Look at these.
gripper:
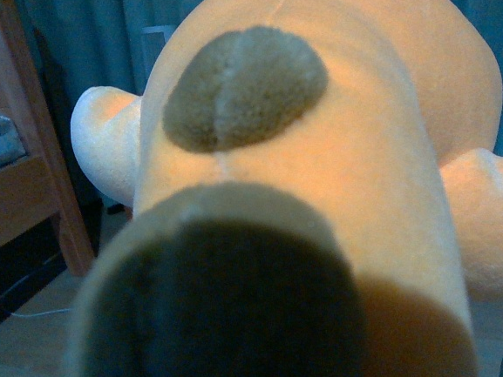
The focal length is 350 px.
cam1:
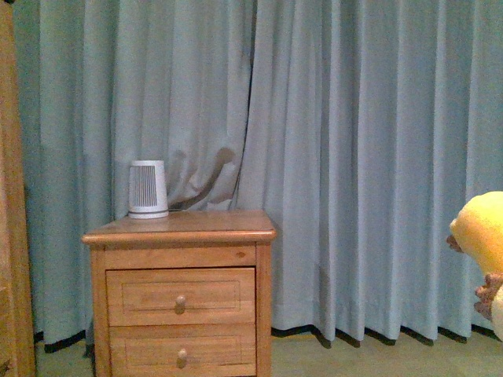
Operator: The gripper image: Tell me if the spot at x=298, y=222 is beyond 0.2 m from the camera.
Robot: No.
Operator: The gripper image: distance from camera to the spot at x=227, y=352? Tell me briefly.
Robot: It's roughly 0.068 m from the lens.
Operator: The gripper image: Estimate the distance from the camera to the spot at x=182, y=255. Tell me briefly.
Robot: Somewhere near 0.072 m.
